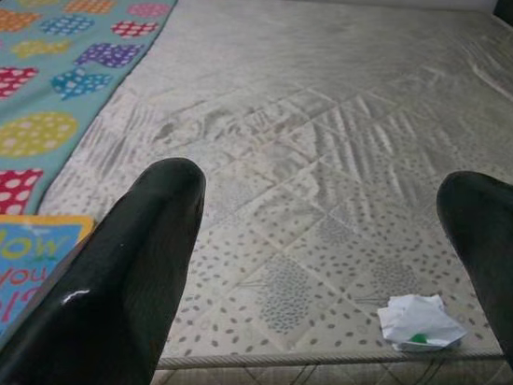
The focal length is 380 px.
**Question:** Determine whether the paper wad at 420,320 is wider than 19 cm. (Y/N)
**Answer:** N

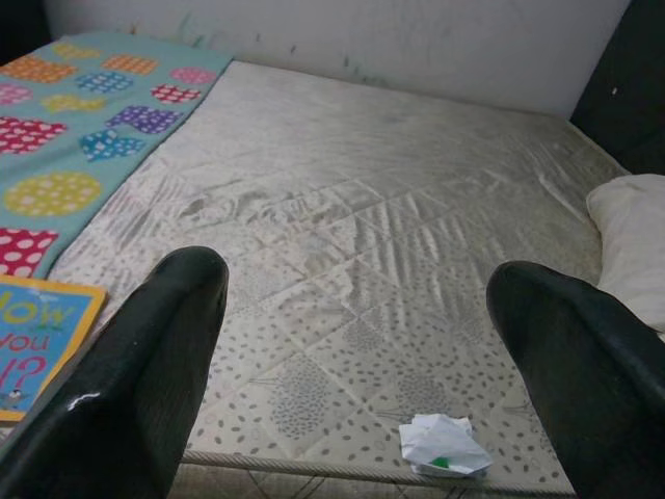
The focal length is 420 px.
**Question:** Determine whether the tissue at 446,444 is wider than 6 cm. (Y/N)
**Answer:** Y

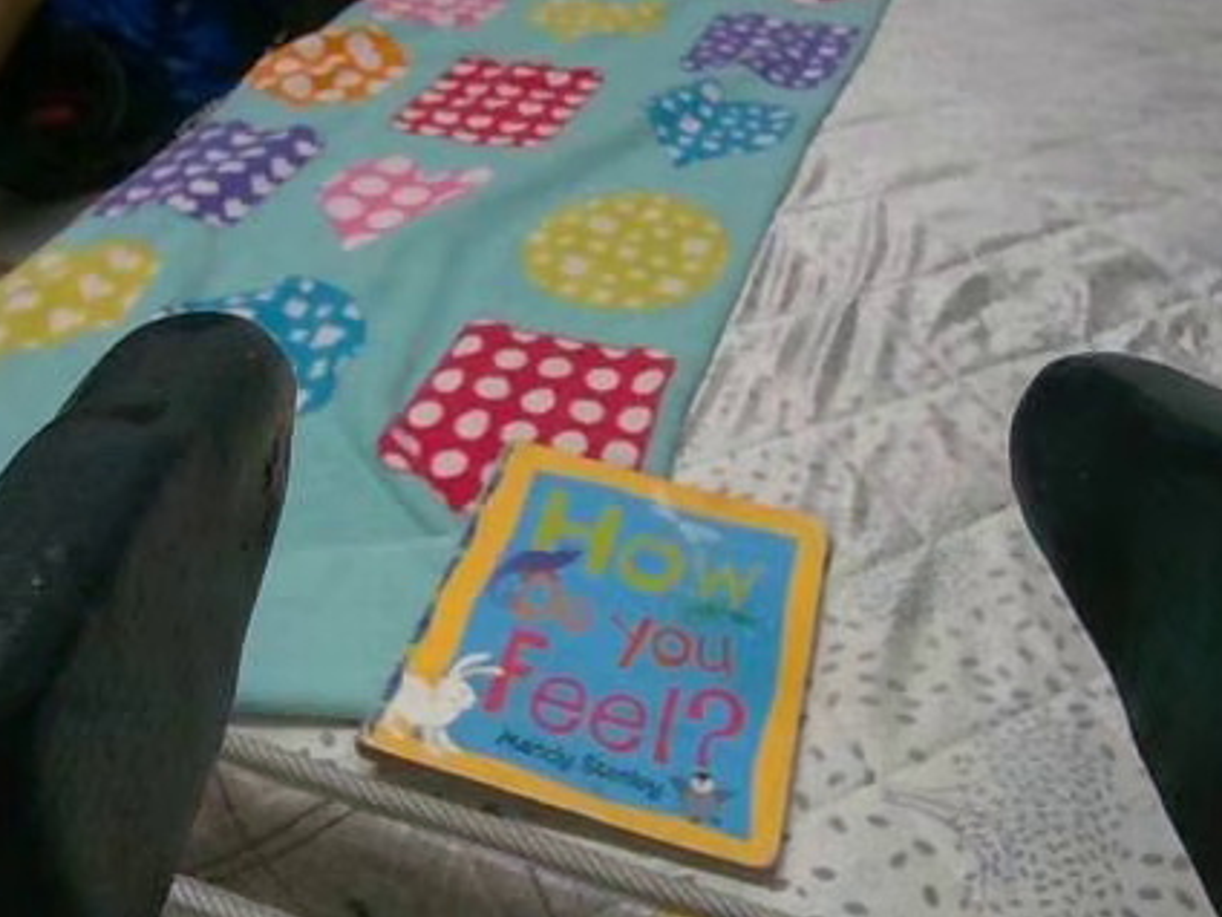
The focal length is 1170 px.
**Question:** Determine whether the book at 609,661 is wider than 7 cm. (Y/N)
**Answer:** Y

